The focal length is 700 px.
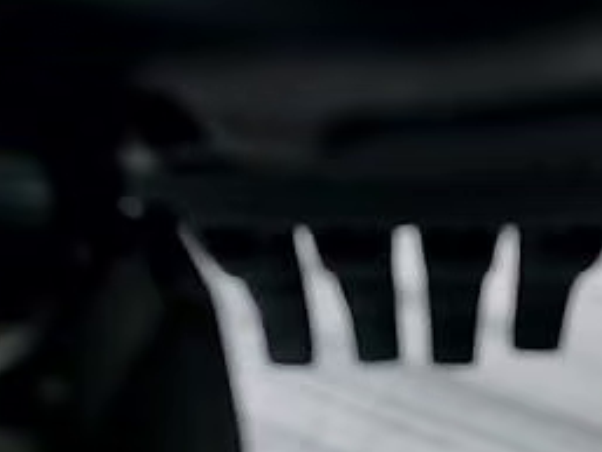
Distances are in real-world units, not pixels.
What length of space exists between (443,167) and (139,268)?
3.4 centimetres

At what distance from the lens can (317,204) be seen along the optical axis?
79 mm

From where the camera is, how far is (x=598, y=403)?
0.56 meters

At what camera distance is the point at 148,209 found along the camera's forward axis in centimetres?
8.1

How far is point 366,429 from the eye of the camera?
0.65m

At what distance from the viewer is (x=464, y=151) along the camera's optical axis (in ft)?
0.23

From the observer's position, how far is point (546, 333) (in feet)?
0.43

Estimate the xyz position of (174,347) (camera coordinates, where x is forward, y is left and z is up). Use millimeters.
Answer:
(85, 14, -14)

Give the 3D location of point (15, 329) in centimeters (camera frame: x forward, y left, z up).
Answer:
(7.2, 2.6, -1.0)

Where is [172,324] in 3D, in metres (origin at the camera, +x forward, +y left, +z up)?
(0.085, 0.014, -0.011)

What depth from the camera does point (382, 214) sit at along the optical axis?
0.265 feet

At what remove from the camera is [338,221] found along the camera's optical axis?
0.270ft

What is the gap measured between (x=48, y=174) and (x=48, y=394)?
2.0 centimetres

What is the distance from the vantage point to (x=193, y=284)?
0.09 meters
